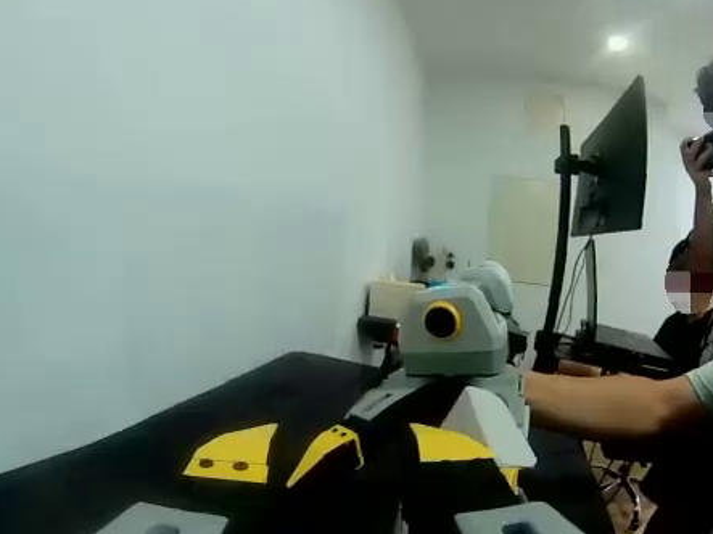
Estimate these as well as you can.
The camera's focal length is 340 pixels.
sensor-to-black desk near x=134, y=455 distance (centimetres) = 33
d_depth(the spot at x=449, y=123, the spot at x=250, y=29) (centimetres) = 177
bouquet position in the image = not in frame
